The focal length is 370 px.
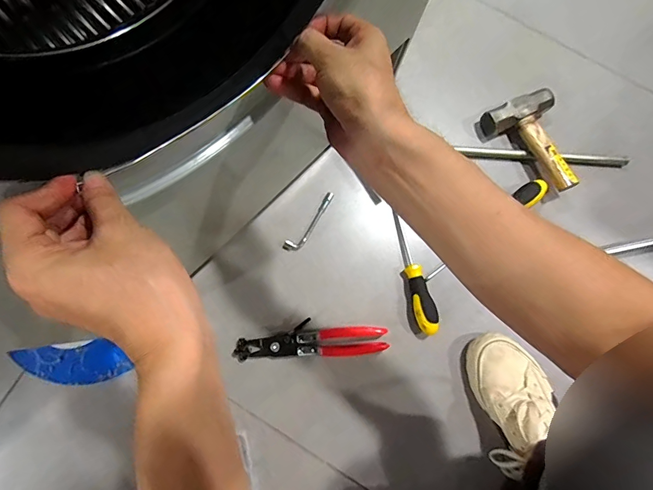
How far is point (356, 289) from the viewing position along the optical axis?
58.7cm

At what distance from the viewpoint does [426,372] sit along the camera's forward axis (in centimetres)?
56.1

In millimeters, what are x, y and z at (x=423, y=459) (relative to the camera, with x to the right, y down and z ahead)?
(137, 307, 545)

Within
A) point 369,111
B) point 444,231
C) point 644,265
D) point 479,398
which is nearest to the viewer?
point 369,111

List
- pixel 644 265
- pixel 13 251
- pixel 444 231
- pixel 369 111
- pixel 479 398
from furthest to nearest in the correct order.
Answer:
pixel 644 265, pixel 479 398, pixel 444 231, pixel 369 111, pixel 13 251

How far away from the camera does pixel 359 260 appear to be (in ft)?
1.941

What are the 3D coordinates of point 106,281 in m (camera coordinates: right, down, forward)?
(-0.108, 0.018, 0.177)

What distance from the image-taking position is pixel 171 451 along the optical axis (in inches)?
7.02

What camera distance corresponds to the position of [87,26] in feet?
1.210

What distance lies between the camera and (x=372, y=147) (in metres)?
0.266

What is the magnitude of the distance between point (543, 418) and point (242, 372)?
41.0 cm

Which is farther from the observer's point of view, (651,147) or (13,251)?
(651,147)

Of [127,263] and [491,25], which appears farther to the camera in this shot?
[491,25]

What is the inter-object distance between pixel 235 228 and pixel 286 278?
11.0 cm

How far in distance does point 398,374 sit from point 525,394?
168mm

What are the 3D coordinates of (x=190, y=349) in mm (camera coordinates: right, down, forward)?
(-71, 54, 190)

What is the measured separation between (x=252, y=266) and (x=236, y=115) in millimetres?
278

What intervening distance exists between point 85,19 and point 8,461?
592mm

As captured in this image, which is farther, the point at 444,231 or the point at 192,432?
the point at 444,231

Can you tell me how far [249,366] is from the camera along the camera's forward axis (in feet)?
1.780

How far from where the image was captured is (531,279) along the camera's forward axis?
28.0cm

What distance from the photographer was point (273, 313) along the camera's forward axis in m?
0.559

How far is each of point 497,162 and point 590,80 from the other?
0.223m
